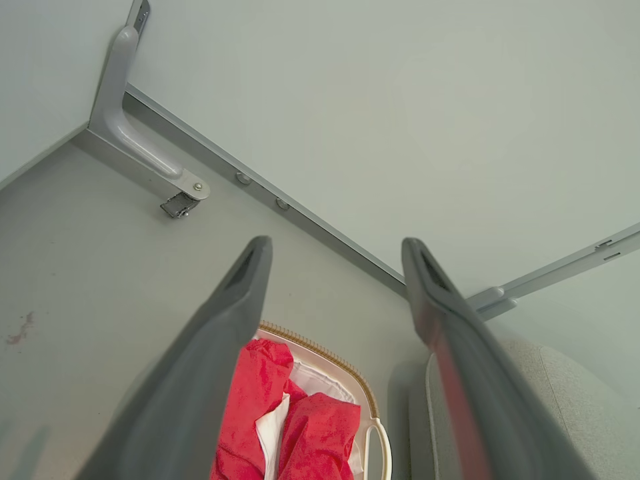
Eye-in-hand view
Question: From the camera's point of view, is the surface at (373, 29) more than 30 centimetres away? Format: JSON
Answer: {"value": true}

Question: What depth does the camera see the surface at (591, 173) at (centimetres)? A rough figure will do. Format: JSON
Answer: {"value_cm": 57}

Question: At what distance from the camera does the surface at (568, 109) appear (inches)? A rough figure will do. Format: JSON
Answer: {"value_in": 19}

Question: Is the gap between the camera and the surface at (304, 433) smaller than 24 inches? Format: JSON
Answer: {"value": true}

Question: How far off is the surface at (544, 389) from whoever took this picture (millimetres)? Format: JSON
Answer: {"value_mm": 496}

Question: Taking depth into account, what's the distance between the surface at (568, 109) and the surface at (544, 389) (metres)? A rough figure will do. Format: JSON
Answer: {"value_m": 0.45}

